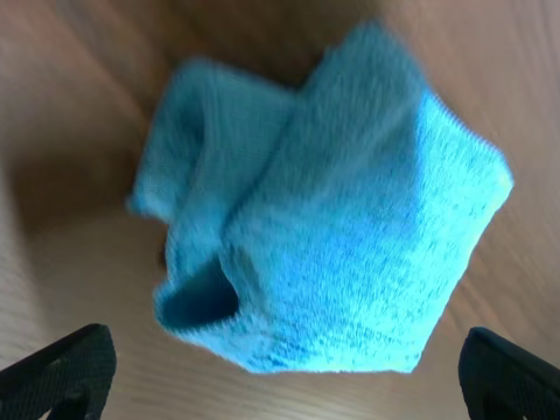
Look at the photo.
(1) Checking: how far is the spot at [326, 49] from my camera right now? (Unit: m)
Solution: 0.165m
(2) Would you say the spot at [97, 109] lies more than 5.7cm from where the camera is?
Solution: Yes
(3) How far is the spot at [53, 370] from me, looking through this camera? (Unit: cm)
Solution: 7.2cm
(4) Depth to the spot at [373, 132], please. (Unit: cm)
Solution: 13.5cm
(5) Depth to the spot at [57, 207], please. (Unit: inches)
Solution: 4.9in
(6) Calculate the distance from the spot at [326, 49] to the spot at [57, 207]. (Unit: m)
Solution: 0.123m
